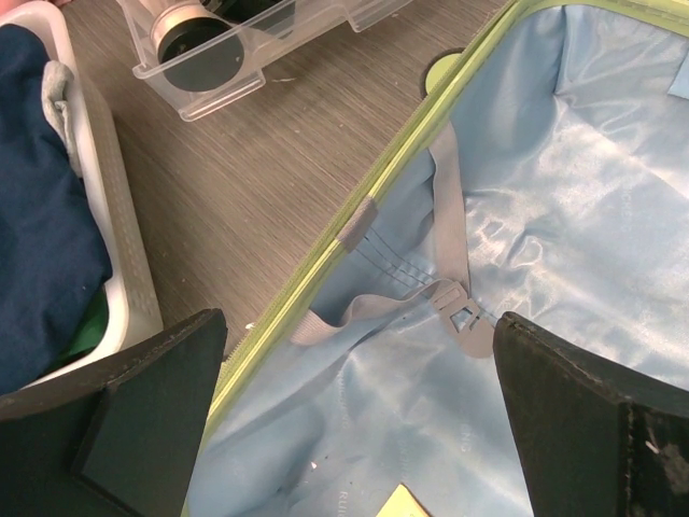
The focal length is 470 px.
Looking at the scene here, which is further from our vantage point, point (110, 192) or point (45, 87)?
point (110, 192)

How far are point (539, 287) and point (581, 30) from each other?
171mm

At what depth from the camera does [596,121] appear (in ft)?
1.135

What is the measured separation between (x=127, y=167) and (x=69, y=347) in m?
0.219

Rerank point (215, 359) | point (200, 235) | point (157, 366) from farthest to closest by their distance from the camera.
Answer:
point (200, 235), point (215, 359), point (157, 366)

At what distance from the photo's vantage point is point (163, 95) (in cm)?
36.7

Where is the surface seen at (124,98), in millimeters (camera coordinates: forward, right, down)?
(508, -235, -171)

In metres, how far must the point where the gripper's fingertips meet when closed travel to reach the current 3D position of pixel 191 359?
0.051

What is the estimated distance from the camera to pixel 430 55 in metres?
0.422

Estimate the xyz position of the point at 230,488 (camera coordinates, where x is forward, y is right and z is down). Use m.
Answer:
(0.288, -0.070, 0.142)

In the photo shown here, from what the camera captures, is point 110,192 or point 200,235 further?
point 200,235

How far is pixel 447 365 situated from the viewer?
336 millimetres

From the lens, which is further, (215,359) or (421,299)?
(421,299)

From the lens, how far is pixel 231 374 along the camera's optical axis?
0.261m

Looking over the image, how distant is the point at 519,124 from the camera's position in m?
0.344

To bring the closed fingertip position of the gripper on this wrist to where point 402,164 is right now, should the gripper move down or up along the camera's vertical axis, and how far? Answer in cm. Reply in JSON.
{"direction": "up", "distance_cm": 7.5}

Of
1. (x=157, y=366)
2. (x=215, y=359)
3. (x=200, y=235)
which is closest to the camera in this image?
(x=157, y=366)

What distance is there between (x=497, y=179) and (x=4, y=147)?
369 mm

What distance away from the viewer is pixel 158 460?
0.105 m

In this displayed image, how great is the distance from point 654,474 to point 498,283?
277 millimetres

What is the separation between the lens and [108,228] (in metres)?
0.335

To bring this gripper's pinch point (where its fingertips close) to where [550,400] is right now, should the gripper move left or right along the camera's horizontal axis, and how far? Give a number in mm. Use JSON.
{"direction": "right", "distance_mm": 43}

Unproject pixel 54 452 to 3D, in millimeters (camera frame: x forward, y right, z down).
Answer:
(71, -43, 29)

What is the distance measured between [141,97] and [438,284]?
1.236ft

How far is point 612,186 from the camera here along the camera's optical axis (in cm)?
34.0

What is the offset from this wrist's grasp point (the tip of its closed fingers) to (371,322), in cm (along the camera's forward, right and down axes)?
(18.3, 1.6, 2.6)

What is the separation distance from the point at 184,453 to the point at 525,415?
0.088 meters
